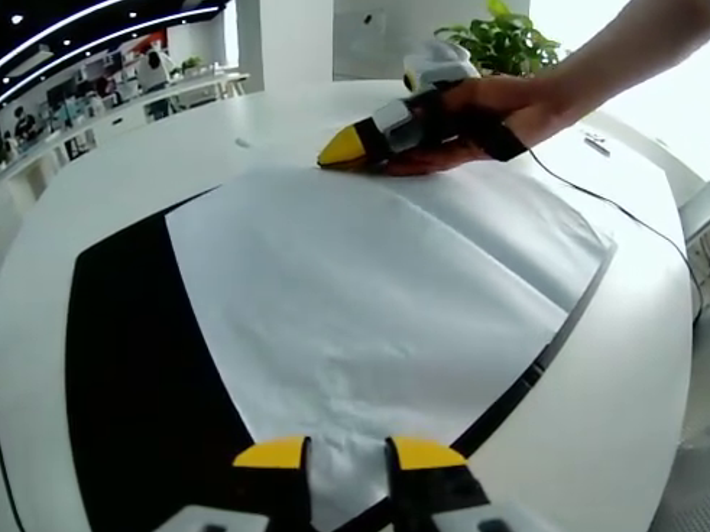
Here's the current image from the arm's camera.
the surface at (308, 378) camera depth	13.7cm
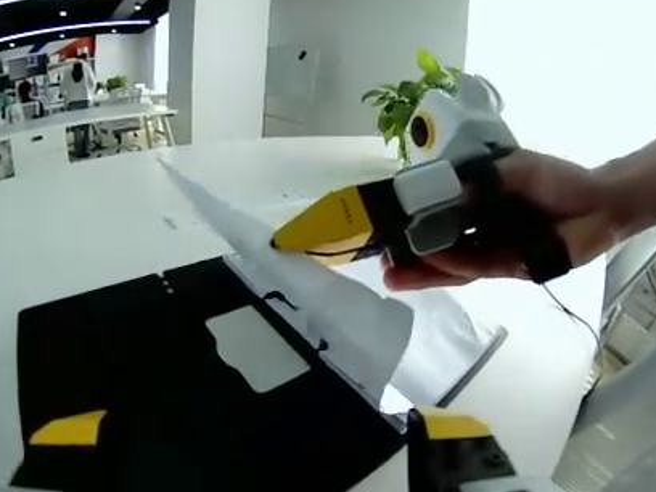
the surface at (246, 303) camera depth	35.1cm
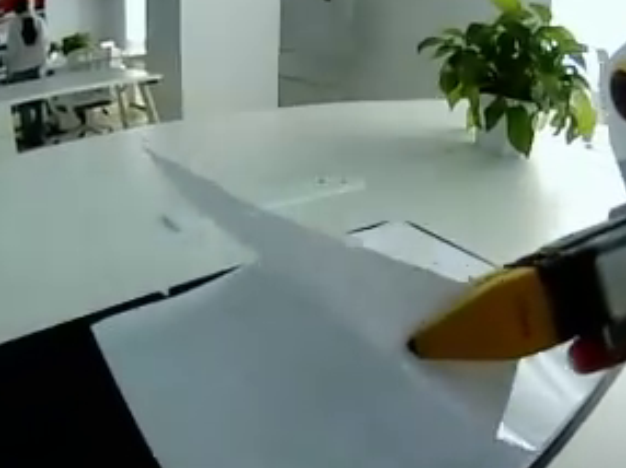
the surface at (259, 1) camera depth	278.7cm
